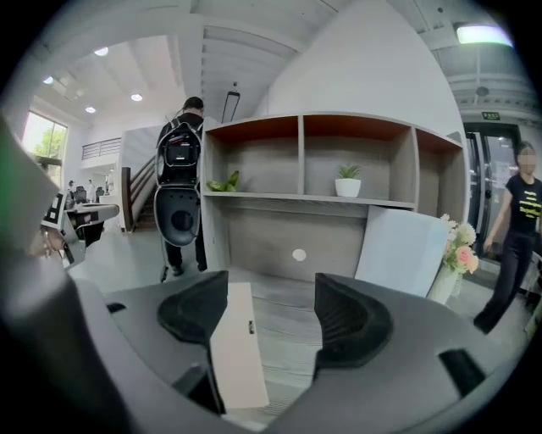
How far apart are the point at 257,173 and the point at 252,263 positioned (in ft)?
1.22

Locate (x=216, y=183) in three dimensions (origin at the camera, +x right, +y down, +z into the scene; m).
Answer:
(-0.187, -0.100, 0.414)

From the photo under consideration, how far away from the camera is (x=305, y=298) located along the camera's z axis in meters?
0.38

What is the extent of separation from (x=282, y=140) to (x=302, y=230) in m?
0.33

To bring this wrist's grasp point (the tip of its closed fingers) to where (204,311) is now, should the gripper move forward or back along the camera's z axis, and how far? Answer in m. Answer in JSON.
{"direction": "back", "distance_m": 0.046}

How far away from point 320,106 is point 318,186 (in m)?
0.90

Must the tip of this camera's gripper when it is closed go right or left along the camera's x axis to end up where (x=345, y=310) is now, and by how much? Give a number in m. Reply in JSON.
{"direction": "right", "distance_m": 0.046}

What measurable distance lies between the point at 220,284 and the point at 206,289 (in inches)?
0.61

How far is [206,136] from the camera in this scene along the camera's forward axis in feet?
1.19

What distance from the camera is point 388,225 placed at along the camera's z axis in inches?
9.65

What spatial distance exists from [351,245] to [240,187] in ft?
1.52

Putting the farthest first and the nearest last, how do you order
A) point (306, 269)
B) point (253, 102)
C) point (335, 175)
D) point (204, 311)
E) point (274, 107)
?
point (253, 102) > point (274, 107) > point (306, 269) > point (335, 175) > point (204, 311)

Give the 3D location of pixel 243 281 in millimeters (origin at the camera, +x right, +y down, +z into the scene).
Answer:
(-106, 270, 457)

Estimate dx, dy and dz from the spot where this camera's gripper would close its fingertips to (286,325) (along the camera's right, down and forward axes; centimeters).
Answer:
(5.0, 25.2, 16.9)

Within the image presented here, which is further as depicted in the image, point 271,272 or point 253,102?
point 253,102

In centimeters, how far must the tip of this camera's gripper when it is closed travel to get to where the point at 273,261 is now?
41.6

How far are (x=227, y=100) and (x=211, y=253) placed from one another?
7.428 feet

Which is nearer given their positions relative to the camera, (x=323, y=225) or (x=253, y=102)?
(x=323, y=225)

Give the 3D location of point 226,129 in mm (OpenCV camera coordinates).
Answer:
(-139, -263, 350)

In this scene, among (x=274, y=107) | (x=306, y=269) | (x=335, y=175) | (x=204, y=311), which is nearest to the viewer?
(x=204, y=311)

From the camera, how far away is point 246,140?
44.9 centimetres

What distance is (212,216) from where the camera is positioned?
1.447 feet

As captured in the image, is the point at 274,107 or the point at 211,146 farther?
the point at 274,107

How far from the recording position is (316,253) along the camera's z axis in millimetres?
441

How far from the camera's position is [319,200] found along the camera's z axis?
11.45 inches

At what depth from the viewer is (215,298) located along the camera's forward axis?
0.232ft

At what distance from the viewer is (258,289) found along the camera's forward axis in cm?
42.0
